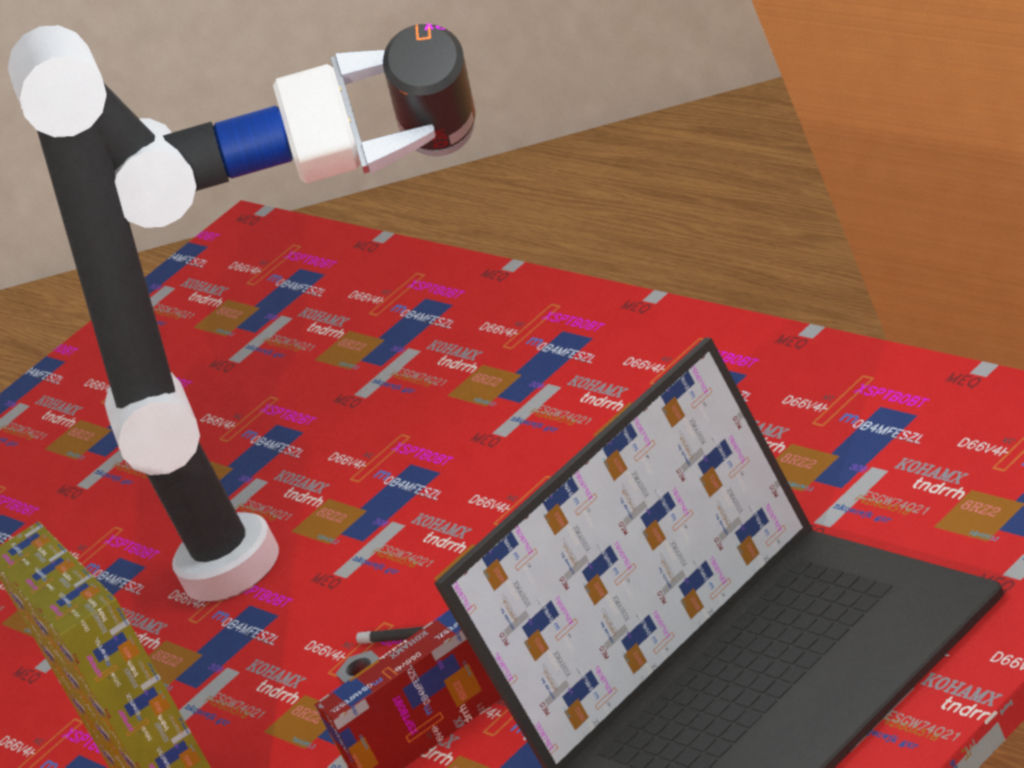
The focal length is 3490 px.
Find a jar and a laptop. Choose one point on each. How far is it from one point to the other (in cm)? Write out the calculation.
Jar: pixel (430, 86), depth ≈ 315.1 cm
Laptop: pixel (696, 600), depth ≈ 297.2 cm
Gap in the image plane ≈ 50.8 cm
Depth gap = 315.1 - 297.2 = 17.9 cm
Straight-line distance = √(gap in the image plane² + depth gap²) = √(50.8² + 17.9²) = 53.9 cm
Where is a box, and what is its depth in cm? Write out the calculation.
Pixel: (408, 698)
Opposite edges: (378, 659), (437, 743)
Size in pixels = √((437 - 378)² + (743 - 659)²) = 103 px
True size ≈ 9.1 cm
Depth = focal length · true size / size in pixels = 3490 · 9.1 / 103 = 308.3 cm
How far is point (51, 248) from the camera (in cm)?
631.2
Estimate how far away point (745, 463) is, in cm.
299.5
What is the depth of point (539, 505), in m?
2.87
